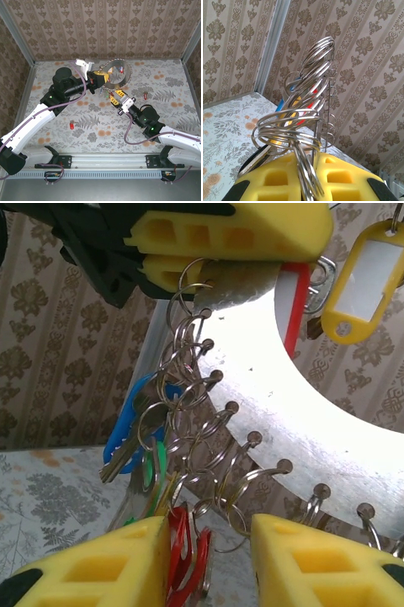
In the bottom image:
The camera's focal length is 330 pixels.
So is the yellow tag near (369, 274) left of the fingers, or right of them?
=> Right, as far as I can tell.
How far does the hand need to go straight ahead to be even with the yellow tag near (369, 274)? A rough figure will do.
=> 6 centimeters ahead.
